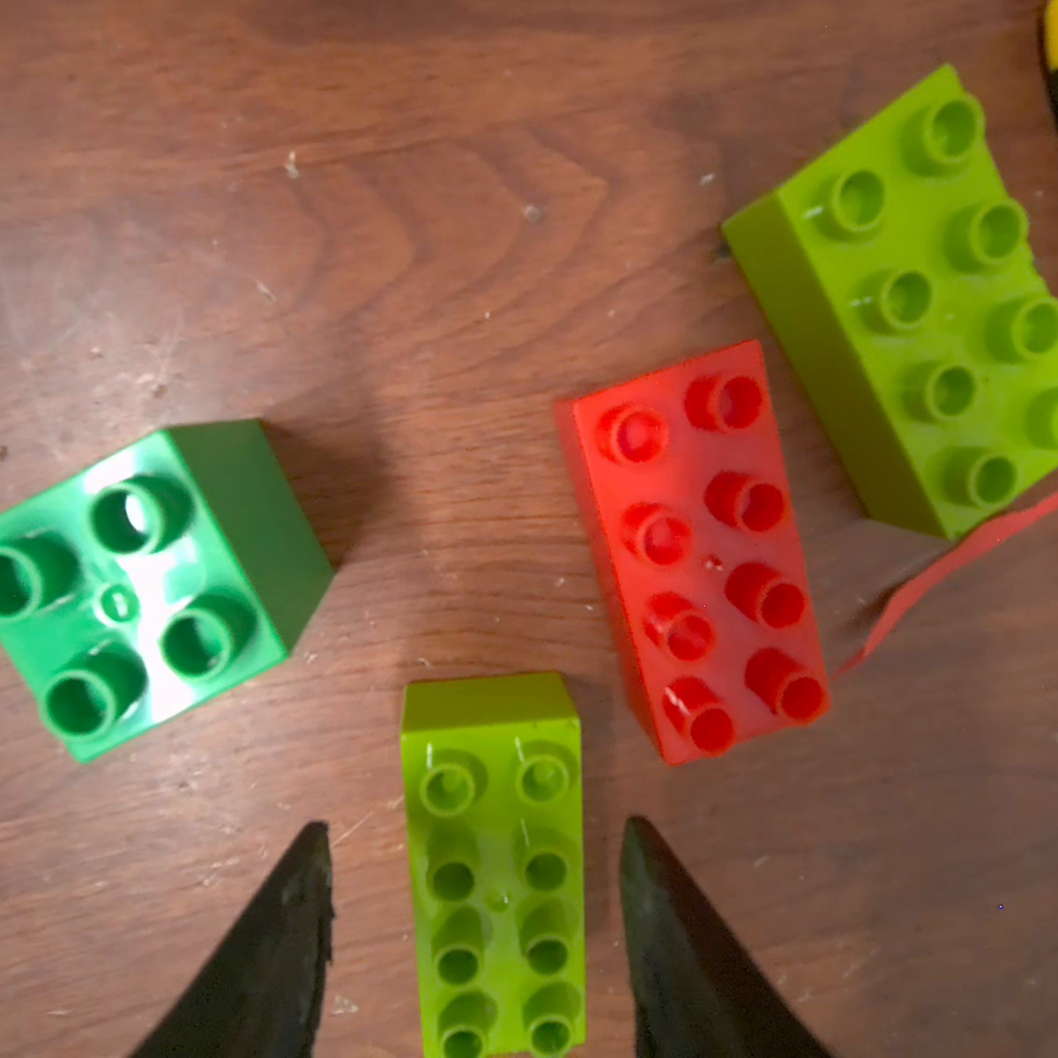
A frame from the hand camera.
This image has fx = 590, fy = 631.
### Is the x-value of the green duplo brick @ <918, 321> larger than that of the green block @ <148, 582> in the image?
yes

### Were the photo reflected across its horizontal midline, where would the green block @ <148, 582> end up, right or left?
left

